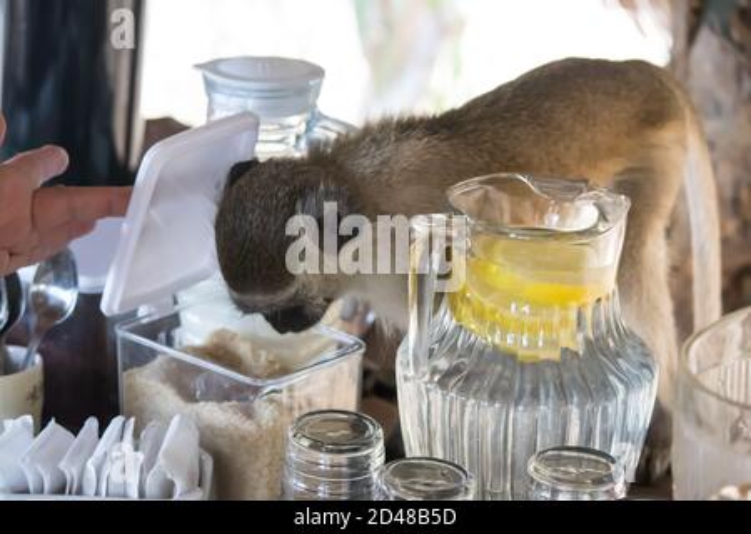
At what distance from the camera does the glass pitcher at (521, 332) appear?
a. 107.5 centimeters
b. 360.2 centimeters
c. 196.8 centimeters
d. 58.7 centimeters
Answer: a. 107.5 centimeters
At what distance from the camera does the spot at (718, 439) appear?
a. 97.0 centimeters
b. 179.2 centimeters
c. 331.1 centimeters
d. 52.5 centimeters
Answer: a. 97.0 centimeters
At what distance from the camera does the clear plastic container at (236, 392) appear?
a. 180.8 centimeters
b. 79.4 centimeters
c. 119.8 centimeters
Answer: c. 119.8 centimeters
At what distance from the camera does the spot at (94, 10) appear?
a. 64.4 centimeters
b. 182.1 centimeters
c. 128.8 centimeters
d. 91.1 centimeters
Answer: c. 128.8 centimeters
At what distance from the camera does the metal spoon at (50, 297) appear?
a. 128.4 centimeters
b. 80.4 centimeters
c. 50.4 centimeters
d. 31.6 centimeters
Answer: a. 128.4 centimeters
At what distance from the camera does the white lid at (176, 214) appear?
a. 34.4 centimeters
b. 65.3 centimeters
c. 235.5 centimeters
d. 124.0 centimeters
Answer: d. 124.0 centimeters
